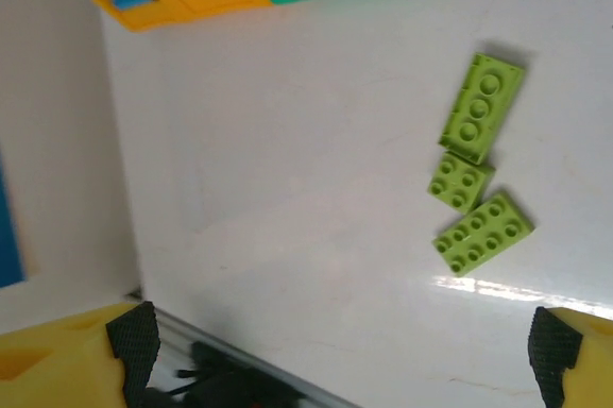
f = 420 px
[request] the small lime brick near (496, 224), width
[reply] roughly 30 mm
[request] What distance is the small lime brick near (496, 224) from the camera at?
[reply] roughly 270 mm
